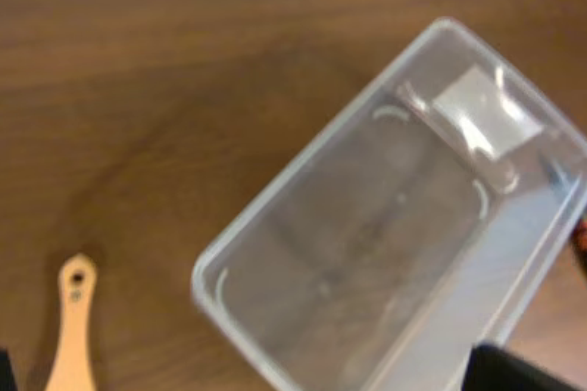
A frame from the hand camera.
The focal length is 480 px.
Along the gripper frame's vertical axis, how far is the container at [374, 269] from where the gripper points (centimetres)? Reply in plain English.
Move 16.9 cm down.

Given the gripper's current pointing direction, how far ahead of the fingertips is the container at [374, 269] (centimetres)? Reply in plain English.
I'd say 28.5 cm.

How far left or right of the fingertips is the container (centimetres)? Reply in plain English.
Should be 11.7 cm right.

